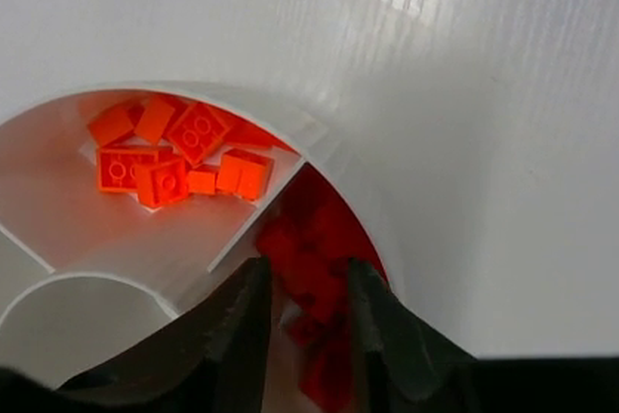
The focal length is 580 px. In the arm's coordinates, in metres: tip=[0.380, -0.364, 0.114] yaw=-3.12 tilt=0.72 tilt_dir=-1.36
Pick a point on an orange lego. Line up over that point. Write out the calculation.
Orange lego: at (117, 162)
Going straight down, the gripper lands at: (333, 233)
Error right in the picture: about -0.083 m
Error up in the picture: about 0.023 m
Picture right, in the arm's axes = (cos(yaw), sin(yaw)) = (cos(-3.12), sin(-3.12)) = (-1.000, -0.022)
Picture up, in the arm's axes = (-sin(yaw), cos(yaw)) = (0.022, -1.000)
Move = error right * picture right + error up * picture up = -0.083 * (-1.000, -0.022) + 0.023 * (0.022, -1.000) = (0.084, -0.021) m
New position = tip + move = (0.380, -0.364) + (0.084, -0.021) = (0.464, -0.385) m
Length of the move = sqrt(0.084^2 + (-0.021)^2) = 0.087 m
Lined up before the move (within 0.02 m)? 0.087 >= 0.02, so no
